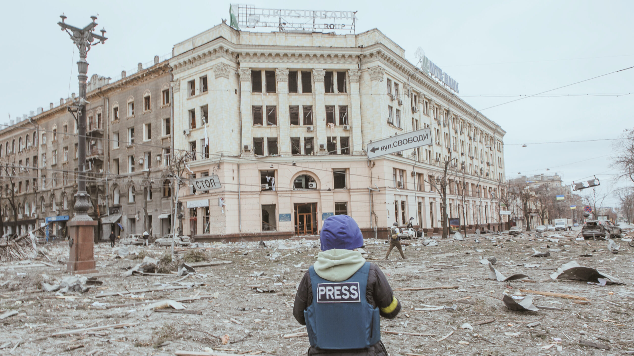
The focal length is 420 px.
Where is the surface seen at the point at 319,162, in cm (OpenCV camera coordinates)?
(24, -131, 3525)

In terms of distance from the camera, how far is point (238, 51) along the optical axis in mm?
34938

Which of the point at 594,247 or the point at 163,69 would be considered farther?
the point at 163,69

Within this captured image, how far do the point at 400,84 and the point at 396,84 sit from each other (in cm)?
58

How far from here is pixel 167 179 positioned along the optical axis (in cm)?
3709

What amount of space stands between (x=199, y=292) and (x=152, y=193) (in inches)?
1257

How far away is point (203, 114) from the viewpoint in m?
35.7

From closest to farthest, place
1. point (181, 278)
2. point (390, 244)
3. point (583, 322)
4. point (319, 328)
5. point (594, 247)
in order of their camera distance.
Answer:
1. point (319, 328)
2. point (583, 322)
3. point (181, 278)
4. point (390, 244)
5. point (594, 247)

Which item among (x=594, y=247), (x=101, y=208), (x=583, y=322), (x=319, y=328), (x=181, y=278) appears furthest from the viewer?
(x=101, y=208)

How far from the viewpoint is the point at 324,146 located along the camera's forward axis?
116 ft

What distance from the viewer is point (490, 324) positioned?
619 centimetres

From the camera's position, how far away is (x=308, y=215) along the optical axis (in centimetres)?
3556

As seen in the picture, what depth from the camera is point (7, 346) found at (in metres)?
5.54

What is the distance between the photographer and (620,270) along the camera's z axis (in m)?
11.1

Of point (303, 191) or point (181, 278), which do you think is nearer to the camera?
point (181, 278)

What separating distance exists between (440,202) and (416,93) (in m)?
12.1

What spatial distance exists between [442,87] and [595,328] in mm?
45964

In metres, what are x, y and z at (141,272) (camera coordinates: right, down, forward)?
(-5.40, 2.92, 12.84)

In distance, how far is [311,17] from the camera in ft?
125

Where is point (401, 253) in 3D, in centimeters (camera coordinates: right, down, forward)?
(334, 297, 1642)

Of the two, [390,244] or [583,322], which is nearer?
[583,322]

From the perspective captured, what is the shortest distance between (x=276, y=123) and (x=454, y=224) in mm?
19592

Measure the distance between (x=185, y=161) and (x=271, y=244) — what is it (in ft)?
35.5
